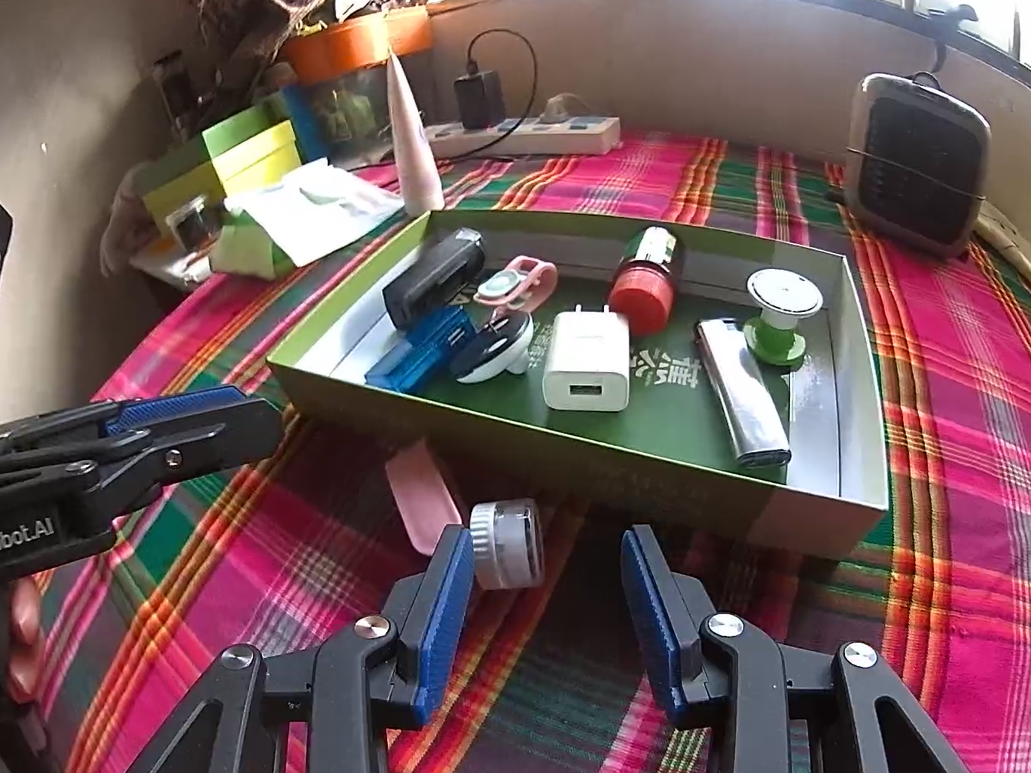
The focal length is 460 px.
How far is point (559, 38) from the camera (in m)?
0.459
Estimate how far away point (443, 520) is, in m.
0.135
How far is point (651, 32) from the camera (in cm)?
40.3
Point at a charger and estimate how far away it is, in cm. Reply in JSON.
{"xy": [585, 376], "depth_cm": 17.1}
